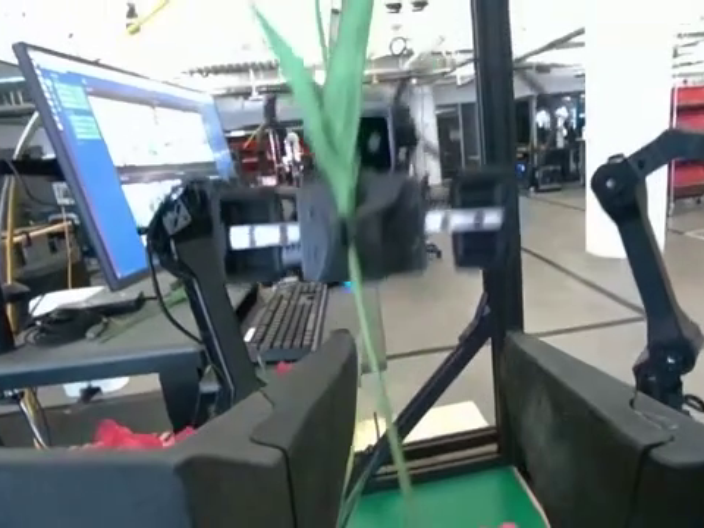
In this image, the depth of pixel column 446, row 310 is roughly 365.5 cm.
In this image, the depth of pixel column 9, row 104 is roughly 506.3 cm.
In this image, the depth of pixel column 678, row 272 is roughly 372.0 cm.
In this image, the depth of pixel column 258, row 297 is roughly 127.2 cm.
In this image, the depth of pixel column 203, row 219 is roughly 54.0 cm.
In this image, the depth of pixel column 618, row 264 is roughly 403.5 cm.
